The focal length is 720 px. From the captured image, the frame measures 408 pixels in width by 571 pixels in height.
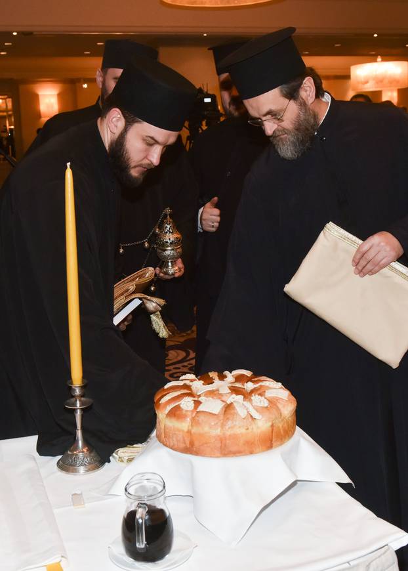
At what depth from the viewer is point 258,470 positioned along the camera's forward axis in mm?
1254

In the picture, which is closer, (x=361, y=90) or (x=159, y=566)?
(x=159, y=566)

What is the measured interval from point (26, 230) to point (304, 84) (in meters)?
1.31

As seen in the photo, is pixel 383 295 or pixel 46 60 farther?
pixel 46 60

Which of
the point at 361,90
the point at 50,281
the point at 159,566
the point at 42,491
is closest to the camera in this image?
the point at 159,566

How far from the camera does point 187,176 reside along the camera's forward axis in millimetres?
3455

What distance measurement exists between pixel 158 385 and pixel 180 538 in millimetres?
483

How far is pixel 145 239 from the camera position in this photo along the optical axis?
10.8 ft

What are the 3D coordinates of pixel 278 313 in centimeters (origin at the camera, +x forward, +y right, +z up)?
(263, 27, -10)

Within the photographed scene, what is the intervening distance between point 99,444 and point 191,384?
27 centimetres

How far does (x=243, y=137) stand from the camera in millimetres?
3666

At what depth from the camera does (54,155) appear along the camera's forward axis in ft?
6.33

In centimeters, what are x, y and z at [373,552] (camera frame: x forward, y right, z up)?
(114, 27, -42)

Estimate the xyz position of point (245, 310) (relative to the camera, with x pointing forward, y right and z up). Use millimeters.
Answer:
(2510, 145, -86)

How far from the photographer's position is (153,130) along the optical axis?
6.81ft

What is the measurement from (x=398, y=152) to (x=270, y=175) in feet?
1.53

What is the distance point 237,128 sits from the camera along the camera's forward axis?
12.2 feet

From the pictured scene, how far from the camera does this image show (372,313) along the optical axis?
2262mm

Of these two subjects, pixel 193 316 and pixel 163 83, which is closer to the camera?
pixel 163 83

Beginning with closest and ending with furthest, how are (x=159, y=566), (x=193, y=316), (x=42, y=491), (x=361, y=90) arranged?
(x=159, y=566)
(x=42, y=491)
(x=193, y=316)
(x=361, y=90)

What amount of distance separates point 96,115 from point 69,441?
2225 millimetres

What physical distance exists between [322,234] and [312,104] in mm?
635

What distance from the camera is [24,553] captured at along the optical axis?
1.10 m
